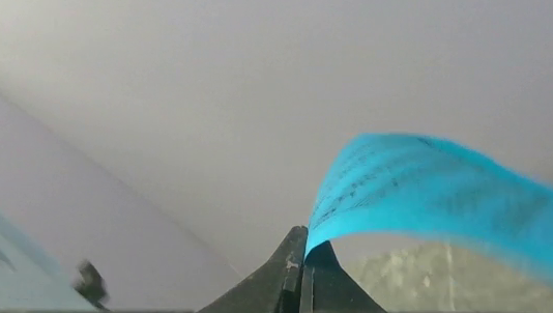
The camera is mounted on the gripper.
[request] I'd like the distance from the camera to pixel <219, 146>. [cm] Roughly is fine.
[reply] 83 centimeters
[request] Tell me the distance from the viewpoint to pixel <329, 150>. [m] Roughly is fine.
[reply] 0.73 meters
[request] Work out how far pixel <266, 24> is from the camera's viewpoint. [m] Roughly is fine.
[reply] 0.62 meters
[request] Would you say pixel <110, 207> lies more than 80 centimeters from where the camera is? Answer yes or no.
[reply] yes
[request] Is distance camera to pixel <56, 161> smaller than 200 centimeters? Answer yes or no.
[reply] yes
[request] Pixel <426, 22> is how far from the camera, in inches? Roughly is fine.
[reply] 21 inches
